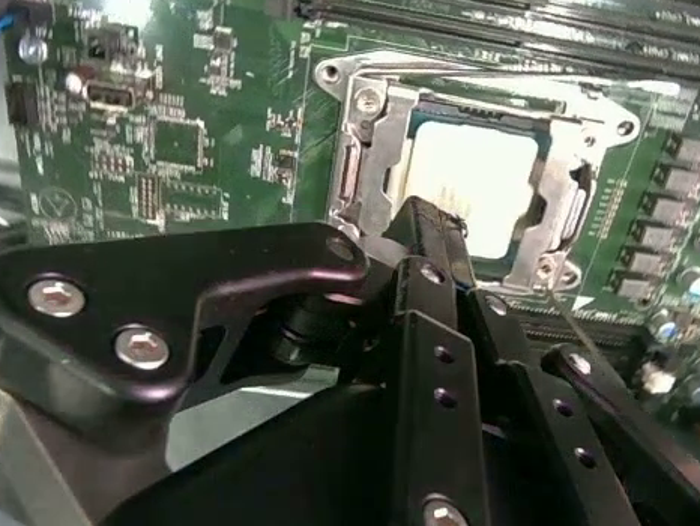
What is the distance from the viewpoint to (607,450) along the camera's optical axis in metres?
0.103

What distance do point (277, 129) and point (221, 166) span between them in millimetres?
23

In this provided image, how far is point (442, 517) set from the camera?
63 millimetres

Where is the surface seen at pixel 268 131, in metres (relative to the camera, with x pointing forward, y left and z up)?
(0.191, 0.026, 0.042)

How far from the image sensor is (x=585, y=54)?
0.174 metres

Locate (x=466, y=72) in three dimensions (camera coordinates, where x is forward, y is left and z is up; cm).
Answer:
(17.8, -3.5, 5.7)

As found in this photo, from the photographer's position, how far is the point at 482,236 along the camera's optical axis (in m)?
0.198

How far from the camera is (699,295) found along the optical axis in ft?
0.702

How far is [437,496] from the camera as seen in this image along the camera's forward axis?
6.5 cm

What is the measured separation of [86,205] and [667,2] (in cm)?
19.4

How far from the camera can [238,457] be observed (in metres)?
0.068

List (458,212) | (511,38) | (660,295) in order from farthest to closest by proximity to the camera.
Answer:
(660,295), (458,212), (511,38)

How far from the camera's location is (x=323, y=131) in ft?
0.625

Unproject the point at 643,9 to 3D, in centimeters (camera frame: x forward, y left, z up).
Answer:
(16.7, -8.5, 7.4)

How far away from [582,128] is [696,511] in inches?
4.90

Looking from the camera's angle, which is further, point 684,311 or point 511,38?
point 684,311

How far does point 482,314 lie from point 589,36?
4.02 inches

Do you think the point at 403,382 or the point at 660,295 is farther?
the point at 660,295

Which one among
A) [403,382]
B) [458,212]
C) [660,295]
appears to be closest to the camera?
[403,382]

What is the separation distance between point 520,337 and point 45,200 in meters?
0.167

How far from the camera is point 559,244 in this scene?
200mm

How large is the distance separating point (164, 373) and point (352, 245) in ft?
0.177

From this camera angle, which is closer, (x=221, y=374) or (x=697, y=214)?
(x=221, y=374)
